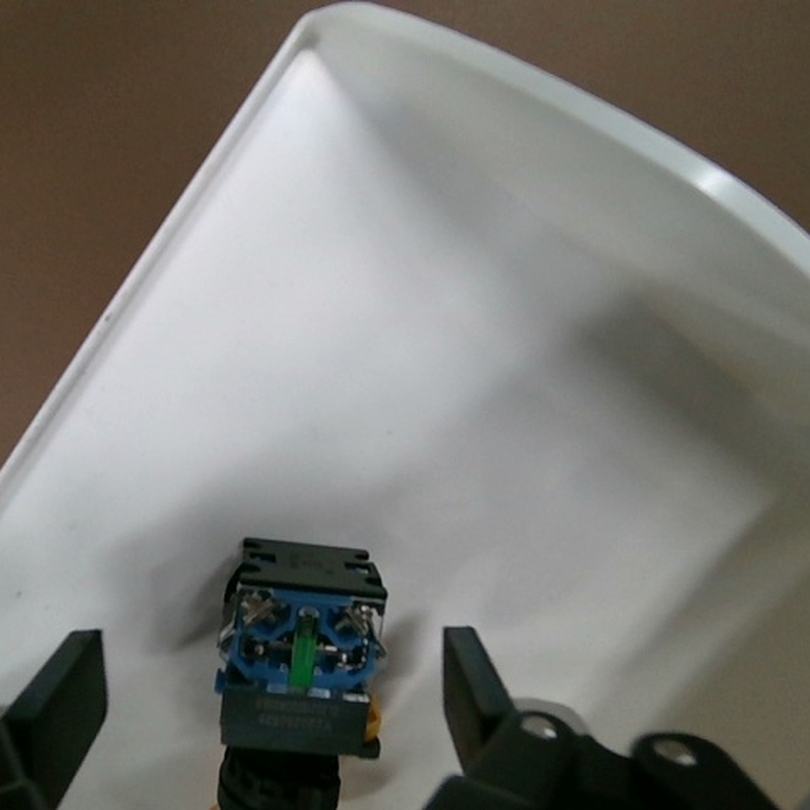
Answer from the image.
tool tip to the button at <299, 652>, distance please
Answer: 2.5 cm
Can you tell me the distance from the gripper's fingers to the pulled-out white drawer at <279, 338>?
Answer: 7.7 cm
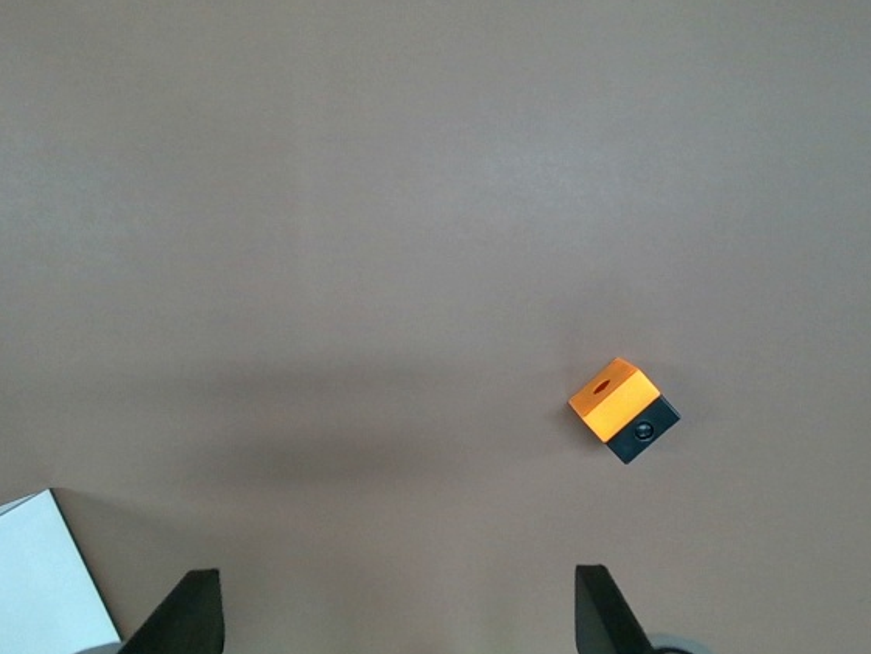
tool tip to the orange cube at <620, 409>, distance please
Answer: 44.7 cm
